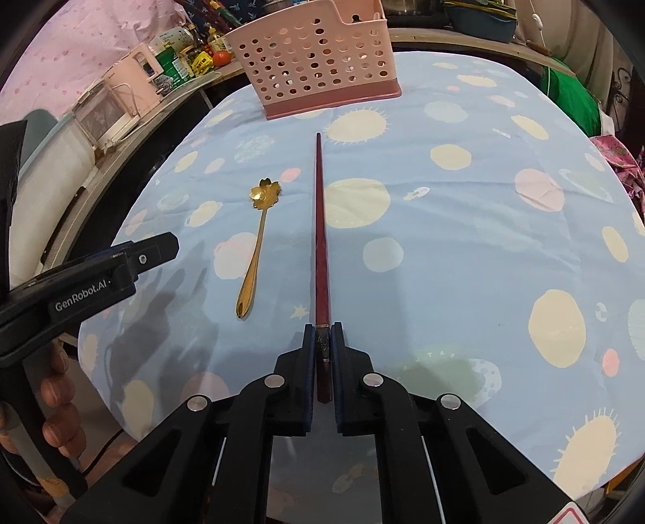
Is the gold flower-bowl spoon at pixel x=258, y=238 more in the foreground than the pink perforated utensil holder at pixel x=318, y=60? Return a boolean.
True
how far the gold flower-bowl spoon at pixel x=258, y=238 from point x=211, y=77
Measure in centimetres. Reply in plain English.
Roughly 68.8 cm.
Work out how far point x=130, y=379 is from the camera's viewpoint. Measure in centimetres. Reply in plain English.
Maybe 15.2 cm.
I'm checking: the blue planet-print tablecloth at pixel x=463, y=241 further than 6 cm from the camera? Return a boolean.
True
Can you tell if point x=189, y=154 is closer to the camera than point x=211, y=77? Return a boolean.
True
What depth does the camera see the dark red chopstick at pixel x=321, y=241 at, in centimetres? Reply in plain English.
Roughly 15.7 cm.
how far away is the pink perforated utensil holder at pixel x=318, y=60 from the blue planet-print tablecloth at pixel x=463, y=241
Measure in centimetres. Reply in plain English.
Roughly 25.2 cm in a straight line.
